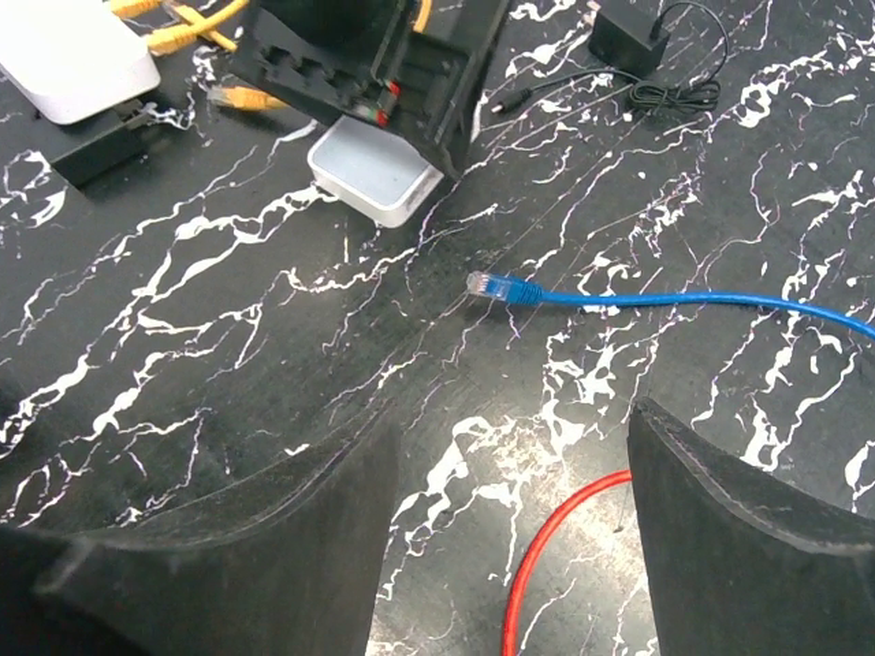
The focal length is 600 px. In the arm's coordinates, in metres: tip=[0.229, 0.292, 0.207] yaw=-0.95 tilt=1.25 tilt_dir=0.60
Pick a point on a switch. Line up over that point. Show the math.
Switch: pixel (58, 56)
Spot straight below the gripper: (485, 493)
Offset right in the image ≈ -0.247 m
Offset up in the image ≈ 0.237 m
Image right, in the arm's axes = (cos(yaw), sin(yaw)) = (cos(-0.95), sin(-0.95)) = (0.582, -0.813)
Image up, in the arm's axes = (-sin(yaw), cos(yaw)) = (0.813, 0.582)
Move = offset right · image right + offset up · image up = -0.247 · (0.582, -0.813) + 0.237 · (0.813, 0.582) = (0.049, 0.339) m
New position = tip + move = (0.229, 0.292) + (0.049, 0.339) = (0.278, 0.631) m
Length of the move = √(0.049² + 0.339²) = 0.343 m
Already lined up (within 0.02 m)? 0.343 ≥ 0.02, so no
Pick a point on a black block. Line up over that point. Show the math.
Black block: pixel (97, 137)
Spot straight below the gripper: (485, 493)
Offset right in the image ≈ -0.237 m
Offset up in the image ≈ 0.207 m
Image right, in the arm's axes = (cos(yaw), sin(yaw)) = (cos(-0.95), sin(-0.95)) = (0.582, -0.813)
Image up, in the arm's axes = (-sin(yaw), cos(yaw)) = (0.813, 0.582)
Move = offset right · image right + offset up · image up = -0.237 · (0.582, -0.813) + 0.207 · (0.813, 0.582) = (0.030, 0.313) m
New position = tip + move = (0.229, 0.292) + (0.030, 0.313) = (0.259, 0.605) m
Length of the move = √(0.030² + 0.313²) = 0.314 m
Already lined up (within 0.02 m)? 0.314 ≥ 0.02, so no
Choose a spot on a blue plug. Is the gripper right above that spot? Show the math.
Blue plug: pixel (495, 287)
Spot straight below the gripper: (485, 493)
Offset right in the image ≈ 0.005 m
Offset up in the image ≈ 0.106 m
Image right, in the arm's axes = (cos(yaw), sin(yaw)) = (cos(-0.95), sin(-0.95)) = (0.582, -0.813)
Image up, in the arm's axes = (-sin(yaw), cos(yaw)) = (0.813, 0.582)
Move = offset right · image right + offset up · image up = 0.005 · (0.582, -0.813) + 0.106 · (0.813, 0.582) = (0.089, 0.058) m
New position = tip + move = (0.229, 0.292) + (0.089, 0.058) = (0.318, 0.350) m
Length of the move = √(0.089² + 0.058²) = 0.106 m
Lined up (within 0.02 m)? 0.106 ≥ 0.02, so no
